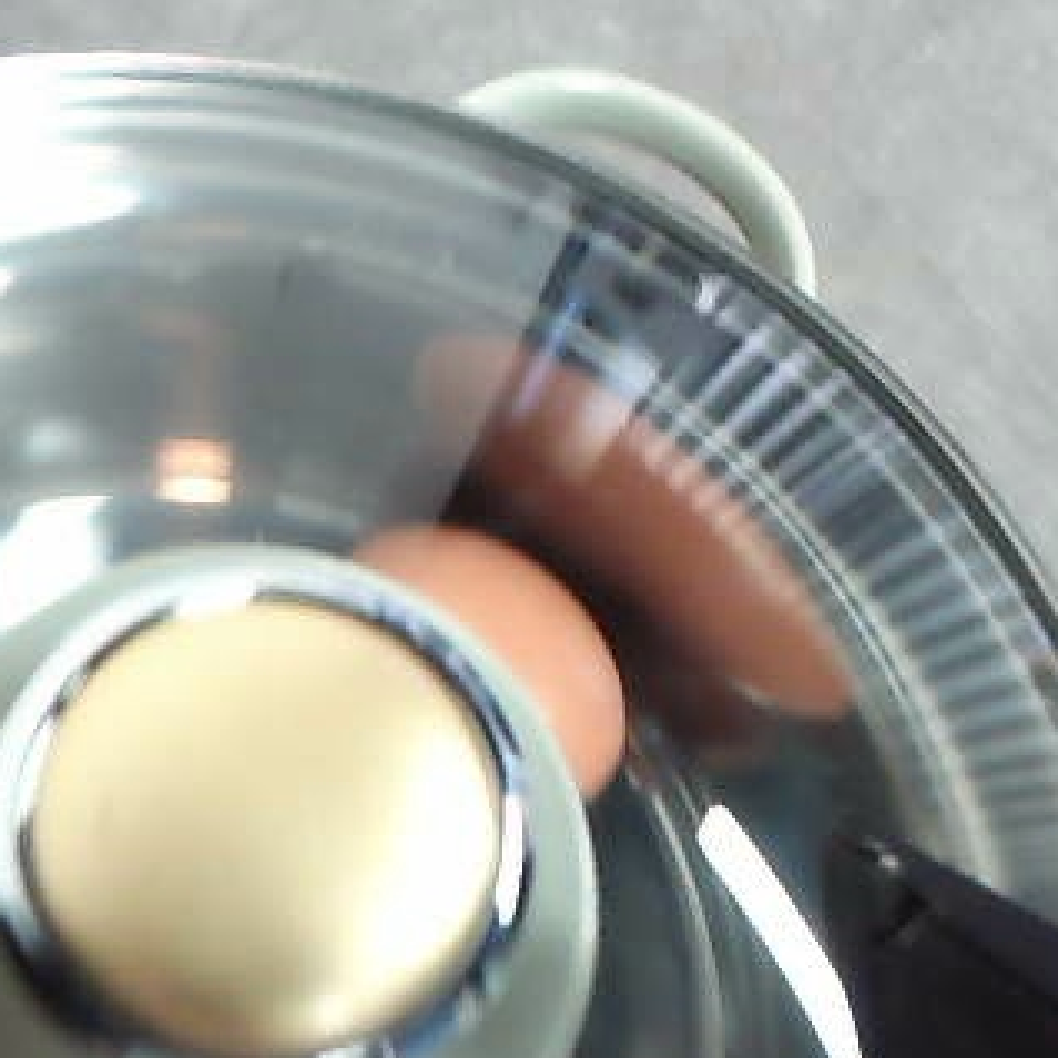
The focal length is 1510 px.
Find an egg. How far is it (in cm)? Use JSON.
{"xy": [497, 587], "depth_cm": 25.0}
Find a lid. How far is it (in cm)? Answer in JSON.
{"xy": [370, 600], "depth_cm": 13.5}
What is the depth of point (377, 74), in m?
0.392
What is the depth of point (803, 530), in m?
0.222
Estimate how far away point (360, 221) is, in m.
0.223
